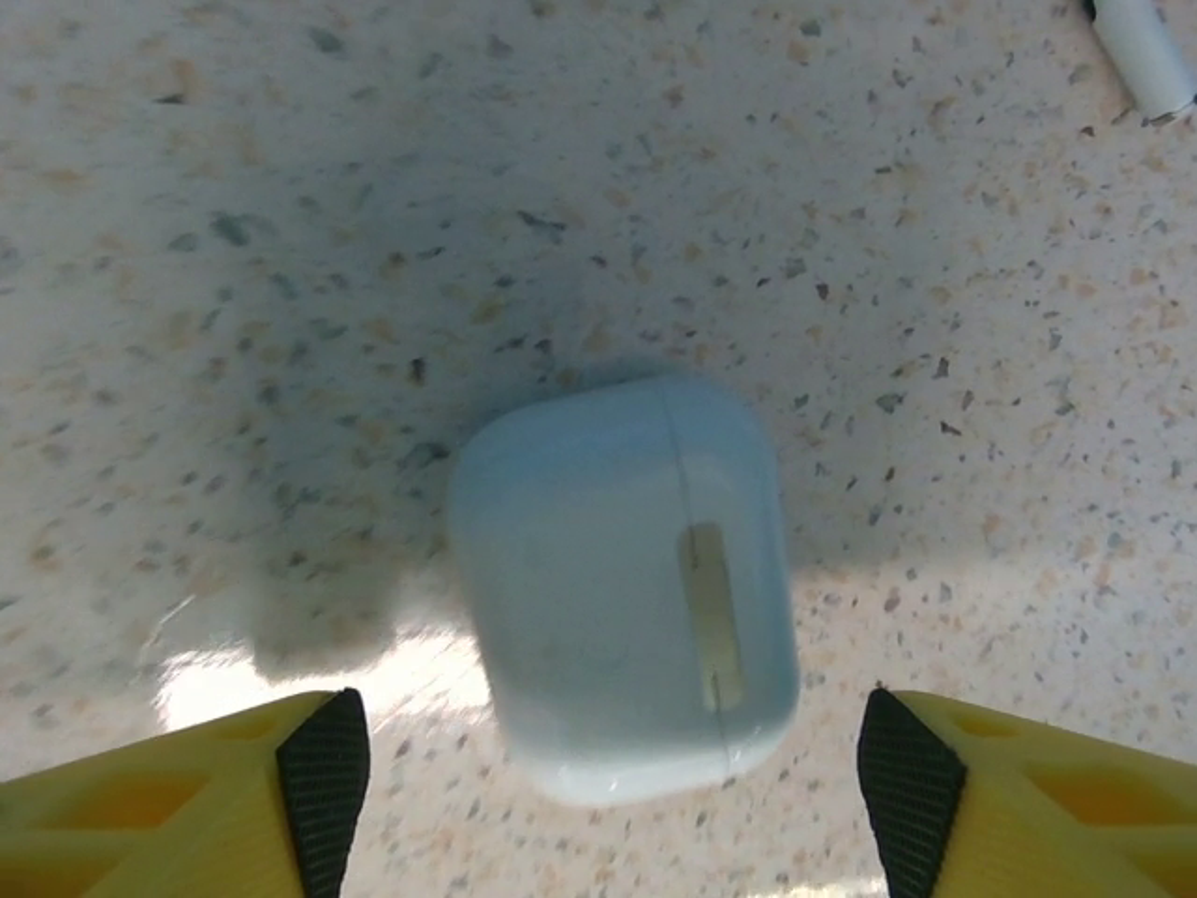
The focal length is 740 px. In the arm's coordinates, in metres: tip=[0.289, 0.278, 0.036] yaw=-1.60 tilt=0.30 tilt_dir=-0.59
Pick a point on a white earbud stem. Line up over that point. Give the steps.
White earbud stem: pixel (1145, 45)
Where the gripper would land: (605, 707)
Error right in the image ≈ 0.079 m
Error up in the image ≈ 0.087 m
Image right, in the arm's axes = (cos(yaw), sin(yaw)) = (cos(-1.60), sin(-1.60)) = (-0.029, -1.000)
Image up, in the arm's axes = (-sin(yaw), cos(yaw)) = (1.000, -0.029)
Move = error right × image right + error up × image up = 0.079 × (-0.029, -1.000) + 0.087 × (1.000, -0.029) = (0.085, -0.082) m
Target = tip + move = (0.289, 0.278) + (0.085, -0.082) = (0.374, 0.196) m
Distance to move = √(0.085² + (-0.082)²) = 0.118 m
Lined up before the move (within 0.02 m)? 0.118 ≥ 0.02, so no
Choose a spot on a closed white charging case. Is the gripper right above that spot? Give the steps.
Closed white charging case: pixel (627, 582)
Where the gripper would land: (605, 707)
Error right in the image ≈ 0.002 m
Error up in the image ≈ 0.018 m
Image right, in the arm's axes = (cos(yaw), sin(yaw)) = (cos(-1.60), sin(-1.60)) = (-0.029, -1.000)
Image up, in the arm's axes = (-sin(yaw), cos(yaw)) = (1.000, -0.029)
Move = error right × image right + error up × image up = 0.002 × (-0.029, -1.000) + 0.018 × (1.000, -0.029) = (0.018, -0.003) m
Target = tip + move = (0.289, 0.278) + (0.018, -0.003) = (0.307, 0.275) m
Distance to move = √(0.018² + (-0.003)²) = 0.018 m
Lined up (within 0.02 m)? 0.018 < 0.02, so yes
